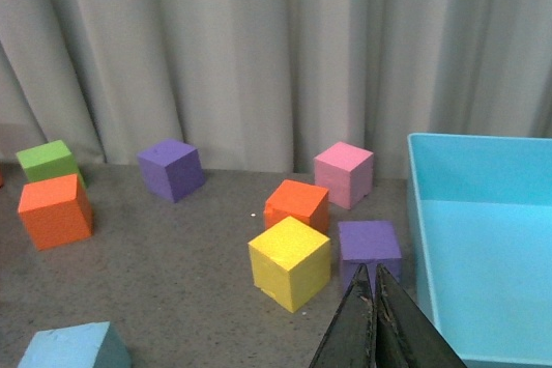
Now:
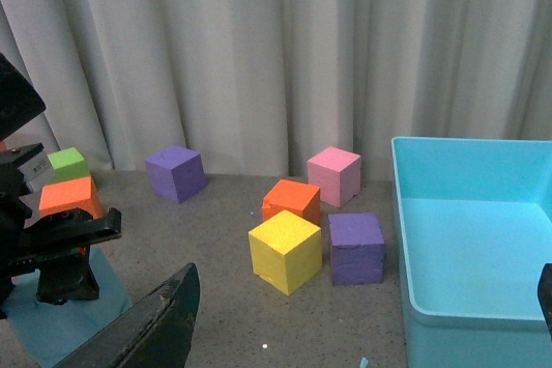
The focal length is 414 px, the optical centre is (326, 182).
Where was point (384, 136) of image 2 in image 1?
[399, 132]
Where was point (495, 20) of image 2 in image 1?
[526, 3]
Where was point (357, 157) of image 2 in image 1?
[369, 154]
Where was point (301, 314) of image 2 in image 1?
[308, 336]
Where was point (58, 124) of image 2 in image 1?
[43, 115]
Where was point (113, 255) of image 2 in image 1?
[100, 262]
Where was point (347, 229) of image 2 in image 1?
[359, 240]
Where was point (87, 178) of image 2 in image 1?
[73, 176]
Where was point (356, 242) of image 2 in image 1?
[370, 255]
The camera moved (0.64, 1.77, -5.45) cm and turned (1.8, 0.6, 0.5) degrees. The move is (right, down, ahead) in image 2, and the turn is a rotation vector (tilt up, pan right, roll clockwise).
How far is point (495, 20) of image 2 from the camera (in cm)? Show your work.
Match in image 1: (526, 3)
Lens distortion: small
Without the rotation = (526, 3) rotated by (-1.8, -0.6, -0.5) degrees = (517, 17)
Disparity in x = 517 - 495 = 22 px
Pixels from centre = 517 - 326 = 191 px
Depth = (focal length × move right - pixels from centre × move ahead) / disparity = (414 × 0.64 - 191 × (-5.45)) / 22 = (264.96 - (-1040.95)) / 22 = 1305.91 / 22 = 59.4 cm
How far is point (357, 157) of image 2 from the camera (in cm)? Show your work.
Match in image 1: (369, 154)
Lens distortion: small
Without the rotation = (369, 154) rotated by (-1.8, -0.6, -0.5) degrees = (364, 167)
Disparity in y = 167 - 157 = 10 px
Pixels from centre = 167 - 182 = -15 px
Depth = (focal length × move down - pixels from centre × move ahead) / disparity = (414 × 1.77 - (-15) × (-5.45)) / 10 = (732.78 - 81.75) / 10 = 651.03 / 10 = 65.1 cm
